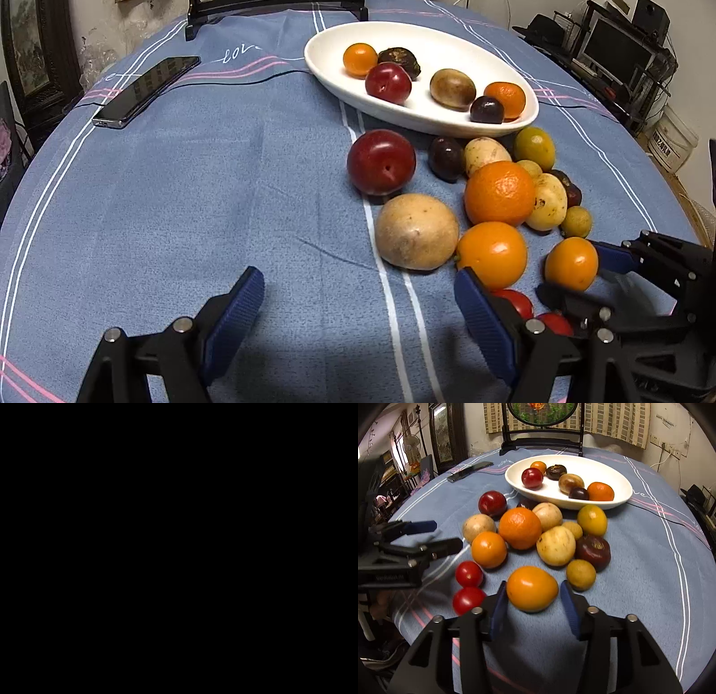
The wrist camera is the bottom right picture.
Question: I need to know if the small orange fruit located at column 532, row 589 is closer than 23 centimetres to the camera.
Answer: yes

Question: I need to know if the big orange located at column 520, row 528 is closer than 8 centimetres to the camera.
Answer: no

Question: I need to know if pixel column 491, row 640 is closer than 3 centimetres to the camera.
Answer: no

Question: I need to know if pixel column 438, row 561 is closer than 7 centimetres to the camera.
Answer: no

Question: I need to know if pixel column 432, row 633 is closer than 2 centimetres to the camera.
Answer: no

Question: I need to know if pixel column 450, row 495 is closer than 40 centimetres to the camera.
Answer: yes

